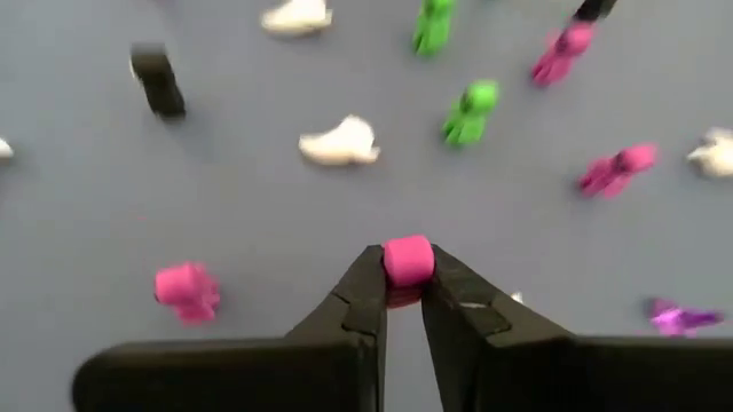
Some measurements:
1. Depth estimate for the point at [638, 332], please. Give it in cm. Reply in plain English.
16.0 centimeters.
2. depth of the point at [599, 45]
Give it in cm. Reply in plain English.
The point at [599, 45] sits about 21.9 centimeters away.
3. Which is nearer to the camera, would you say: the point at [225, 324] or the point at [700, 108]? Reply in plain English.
The point at [225, 324] is nearer the lens.
